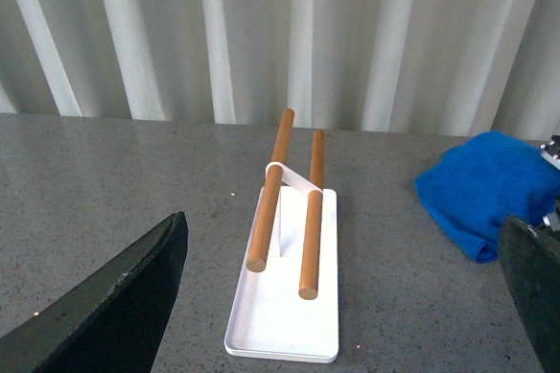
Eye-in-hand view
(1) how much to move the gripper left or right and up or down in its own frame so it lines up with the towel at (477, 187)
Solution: right by 0.215 m; down by 0.221 m
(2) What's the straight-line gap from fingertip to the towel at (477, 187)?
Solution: approx 0.447 m
